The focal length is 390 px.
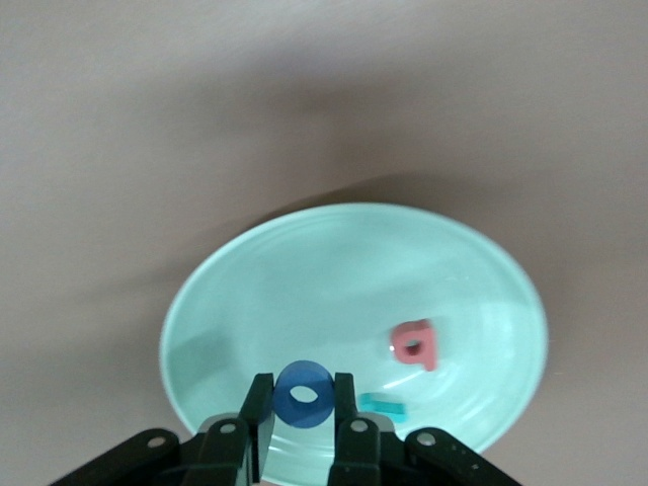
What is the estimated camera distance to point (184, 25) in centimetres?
15.0

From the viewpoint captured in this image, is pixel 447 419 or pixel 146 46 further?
pixel 447 419

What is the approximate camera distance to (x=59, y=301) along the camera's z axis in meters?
0.205

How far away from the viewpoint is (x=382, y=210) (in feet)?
0.521

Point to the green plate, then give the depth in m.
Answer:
(304,273), 0.192 m

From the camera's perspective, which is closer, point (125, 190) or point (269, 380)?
point (269, 380)

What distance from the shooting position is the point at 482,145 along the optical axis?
175mm

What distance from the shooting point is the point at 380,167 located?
0.583 ft

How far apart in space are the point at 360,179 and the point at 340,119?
0.028 meters

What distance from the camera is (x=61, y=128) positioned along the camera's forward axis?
0.166 metres

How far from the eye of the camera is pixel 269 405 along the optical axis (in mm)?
149

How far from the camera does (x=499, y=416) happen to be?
0.223 meters

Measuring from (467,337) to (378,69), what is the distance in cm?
14.4

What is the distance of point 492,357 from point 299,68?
0.178 meters

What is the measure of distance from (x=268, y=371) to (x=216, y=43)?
0.543 feet

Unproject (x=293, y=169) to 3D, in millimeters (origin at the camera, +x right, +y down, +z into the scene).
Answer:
(-15, -35, 177)

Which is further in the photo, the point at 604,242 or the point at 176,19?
the point at 604,242

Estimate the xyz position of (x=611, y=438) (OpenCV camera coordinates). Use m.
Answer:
(0.197, 0.133, 0.271)
